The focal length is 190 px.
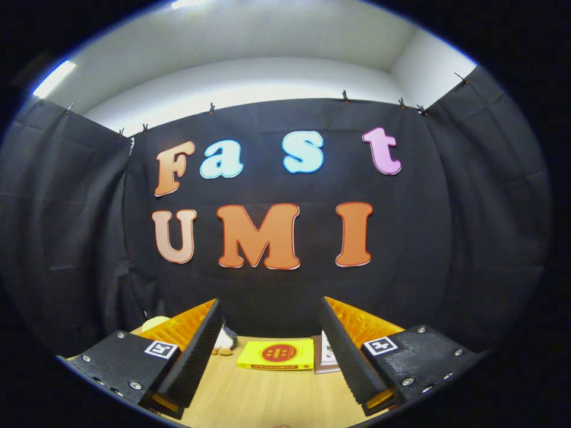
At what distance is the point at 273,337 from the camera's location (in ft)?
2.525

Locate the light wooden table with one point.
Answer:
[263, 395]

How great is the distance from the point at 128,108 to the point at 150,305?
2.103 metres

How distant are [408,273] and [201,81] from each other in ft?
6.594

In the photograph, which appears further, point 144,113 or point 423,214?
point 144,113

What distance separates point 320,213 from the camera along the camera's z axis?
2.697 feet

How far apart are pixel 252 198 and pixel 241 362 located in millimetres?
780

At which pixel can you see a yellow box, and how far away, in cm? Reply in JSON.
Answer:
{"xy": [276, 355], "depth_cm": 51.1}

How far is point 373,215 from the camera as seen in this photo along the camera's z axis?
2.616 feet

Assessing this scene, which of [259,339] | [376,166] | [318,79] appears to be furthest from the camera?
[318,79]

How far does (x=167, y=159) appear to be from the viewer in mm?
974

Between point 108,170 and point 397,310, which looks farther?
point 108,170

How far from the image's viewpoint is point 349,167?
0.835 m

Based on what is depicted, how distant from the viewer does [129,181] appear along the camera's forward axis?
1.000 meters

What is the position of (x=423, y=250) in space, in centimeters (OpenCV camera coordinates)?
(66.6, 18.8, 74.7)

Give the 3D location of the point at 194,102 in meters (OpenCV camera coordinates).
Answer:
(-0.632, -0.941, 1.077)

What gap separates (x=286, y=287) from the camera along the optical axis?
0.800m

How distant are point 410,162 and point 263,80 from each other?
1.099 meters

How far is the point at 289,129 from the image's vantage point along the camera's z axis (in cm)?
89.5
